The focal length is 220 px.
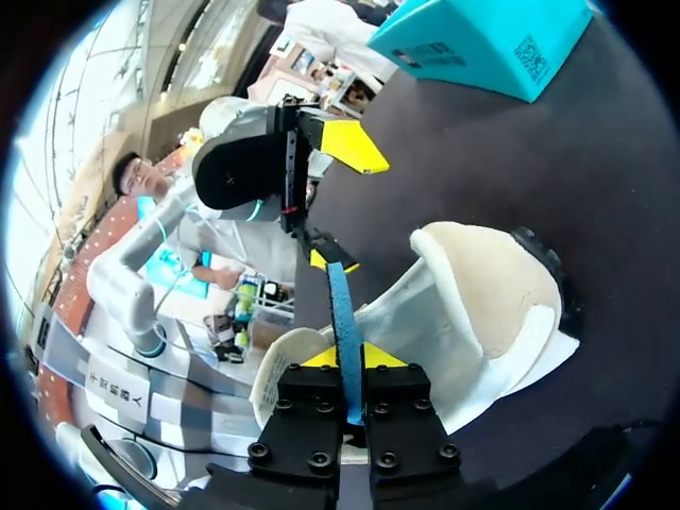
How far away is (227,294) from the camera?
202.1 centimetres

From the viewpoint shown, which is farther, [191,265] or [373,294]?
[191,265]

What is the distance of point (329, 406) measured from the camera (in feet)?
0.22

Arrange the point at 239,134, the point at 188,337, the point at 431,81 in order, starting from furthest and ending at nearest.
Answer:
1. the point at 188,337
2. the point at 431,81
3. the point at 239,134

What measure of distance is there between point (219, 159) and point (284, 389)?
0.566ft

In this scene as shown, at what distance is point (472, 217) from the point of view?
190 millimetres

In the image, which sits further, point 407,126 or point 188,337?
point 188,337

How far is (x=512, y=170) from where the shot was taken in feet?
0.51

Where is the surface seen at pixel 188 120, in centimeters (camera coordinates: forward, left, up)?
(395.6, 461.0, 390.6)

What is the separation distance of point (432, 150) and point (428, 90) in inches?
6.91

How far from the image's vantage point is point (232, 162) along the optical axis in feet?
0.50

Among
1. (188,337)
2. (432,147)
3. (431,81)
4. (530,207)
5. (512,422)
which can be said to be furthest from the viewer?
(188,337)

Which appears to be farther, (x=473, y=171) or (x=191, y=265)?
(x=191, y=265)

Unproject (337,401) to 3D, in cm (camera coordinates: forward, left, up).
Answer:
(6.9, 0.6, -5.0)

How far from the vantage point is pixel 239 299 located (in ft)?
6.32

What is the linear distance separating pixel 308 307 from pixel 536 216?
0.47 meters

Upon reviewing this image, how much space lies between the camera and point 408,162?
0.31 metres

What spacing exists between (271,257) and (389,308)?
837 mm

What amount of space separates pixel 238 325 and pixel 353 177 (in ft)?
6.63

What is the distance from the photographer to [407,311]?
0.424 feet

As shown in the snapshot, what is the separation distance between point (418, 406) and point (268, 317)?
211.2 centimetres

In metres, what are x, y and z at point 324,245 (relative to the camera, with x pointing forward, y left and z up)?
(0.189, 0.026, 0.013)

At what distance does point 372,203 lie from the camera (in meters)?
0.38
